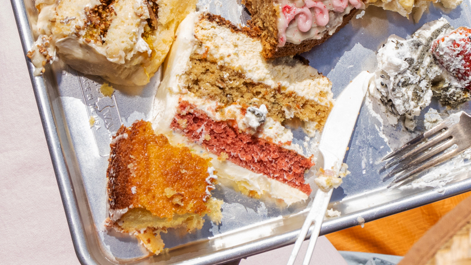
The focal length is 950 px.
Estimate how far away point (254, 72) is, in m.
0.647
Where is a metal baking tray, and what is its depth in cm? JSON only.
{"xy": [343, 56], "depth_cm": 66.2}
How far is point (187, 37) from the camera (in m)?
0.649
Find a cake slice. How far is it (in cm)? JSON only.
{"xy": [242, 108], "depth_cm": 64.0}
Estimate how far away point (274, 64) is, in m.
0.656
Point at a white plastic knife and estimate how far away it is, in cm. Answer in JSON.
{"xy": [321, 181], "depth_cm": 61.9}
